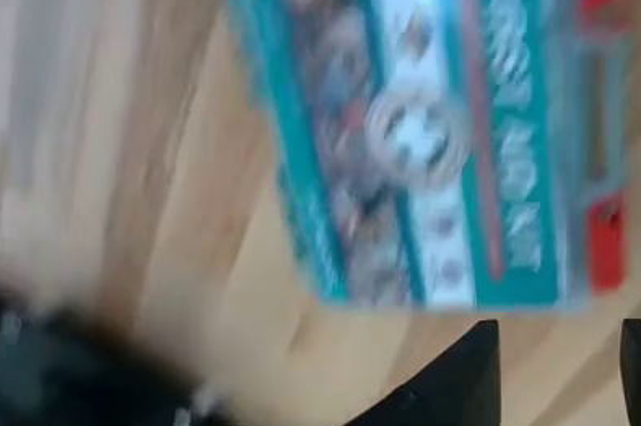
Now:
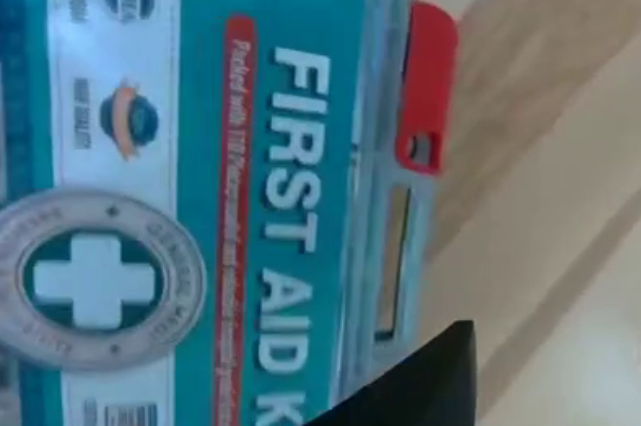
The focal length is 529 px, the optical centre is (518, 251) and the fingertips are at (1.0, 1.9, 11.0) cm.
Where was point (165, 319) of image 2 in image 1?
[452, 156]
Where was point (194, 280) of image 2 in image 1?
[462, 132]
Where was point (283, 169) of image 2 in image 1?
[502, 50]
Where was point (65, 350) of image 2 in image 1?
[408, 175]
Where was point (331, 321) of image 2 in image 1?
[547, 155]
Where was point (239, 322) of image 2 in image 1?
[491, 158]
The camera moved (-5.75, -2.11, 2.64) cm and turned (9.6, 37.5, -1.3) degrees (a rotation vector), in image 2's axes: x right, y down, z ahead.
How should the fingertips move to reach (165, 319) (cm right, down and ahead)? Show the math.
In image 1: (452, 156)
Lens distortion: small
Corrected for the turn = (452, 156) rotated by (-9.6, -37.5, 1.3) degrees = (5, 223)
Parallax in x = 5 - 165 = -160 px
Pixels from centre = 5 - 518 = -513 px
Depth = (focal length * move right - pixels from centre * move ahead) / parallax = (529 * (-5.75) - (-513) * 2.64) / (-160) = (-3041.75 - (-1354.32)) / (-160) = -1687.43 / (-160) = 10.5 cm
Right of the camera = (x - centre x) * depth / focal length = (165 - 518) * 10.5 / 529 = -7.0 cm
Down from the camera = (y - centre y) * depth / focal length = (319 - 251) * 10.5 / 529 = 1.3 cm
From the fingertips = (right, down, depth) - fingertips = (-7.0, 1.3, 10.5) - (1.0, 1.9, 11.0) = (-8.0, -0.6, -0.5) cm
Between the fingers? no
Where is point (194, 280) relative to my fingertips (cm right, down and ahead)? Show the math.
In image 1: (462, 132)
Lens distortion: small
Corrected for the turn = (462, 132) rotated by (-9.6, -37.5, 1.3) degrees = (27, 194)
Parallax in x = 27 - 194 = -167 px
Pixels from centre = 27 - 518 = -491 px
Depth = (focal length * move right - pixels from centre * move ahead) / parallax = (529 * (-5.75) - (-491) * 2.64) / (-167) = (-3041.75 - (-1296.24)) / (-167) = -1745.51 / (-167) = 10.5 cm
Right of the camera = (x - centre x) * depth / focal length = (194 - 518) * 10.5 / 529 = -6.4 cm
Down from the camera = (y - centre y) * depth / focal length = (280 - 251) * 10.5 / 529 = 0.6 cm
From the fingertips = (right, down, depth) - fingertips = (-6.4, 0.6, 10.5) - (1.0, 1.9, 11.0) = (-7.4, -1.3, -0.5) cm
Between the fingers? no
